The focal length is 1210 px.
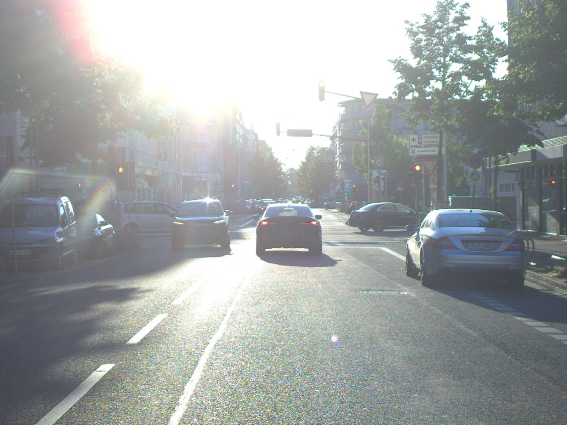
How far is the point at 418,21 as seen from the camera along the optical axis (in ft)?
149

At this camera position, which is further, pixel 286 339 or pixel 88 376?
pixel 286 339

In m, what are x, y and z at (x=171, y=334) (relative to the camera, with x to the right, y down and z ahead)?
(-1.20, 1.30, 13.08)

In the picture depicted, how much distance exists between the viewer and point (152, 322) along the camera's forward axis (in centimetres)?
1437

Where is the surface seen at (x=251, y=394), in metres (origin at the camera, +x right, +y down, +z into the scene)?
(-0.24, 1.36, 9.15)

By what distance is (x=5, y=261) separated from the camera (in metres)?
27.8

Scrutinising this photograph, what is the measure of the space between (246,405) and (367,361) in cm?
252

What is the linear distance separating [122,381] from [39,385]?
67cm

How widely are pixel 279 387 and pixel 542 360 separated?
3299mm

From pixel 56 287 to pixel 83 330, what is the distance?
7.44m

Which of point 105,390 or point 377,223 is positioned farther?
point 377,223

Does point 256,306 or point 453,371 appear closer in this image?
point 453,371

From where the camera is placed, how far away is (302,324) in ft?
46.3

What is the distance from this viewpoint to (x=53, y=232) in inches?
1089

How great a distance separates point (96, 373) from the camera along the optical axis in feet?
34.1

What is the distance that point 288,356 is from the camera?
37.0 ft

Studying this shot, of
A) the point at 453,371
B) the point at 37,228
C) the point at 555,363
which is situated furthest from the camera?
the point at 37,228

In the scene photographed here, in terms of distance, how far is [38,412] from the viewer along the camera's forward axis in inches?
340

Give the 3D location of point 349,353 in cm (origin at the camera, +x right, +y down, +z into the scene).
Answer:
(63, 134, 1160)

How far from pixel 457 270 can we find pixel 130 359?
1061 cm

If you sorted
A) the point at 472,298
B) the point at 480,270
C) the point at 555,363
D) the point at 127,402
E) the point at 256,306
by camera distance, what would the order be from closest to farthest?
1. the point at 127,402
2. the point at 555,363
3. the point at 256,306
4. the point at 472,298
5. the point at 480,270

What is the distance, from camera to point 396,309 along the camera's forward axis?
1641 cm

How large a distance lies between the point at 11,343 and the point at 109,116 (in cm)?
2773
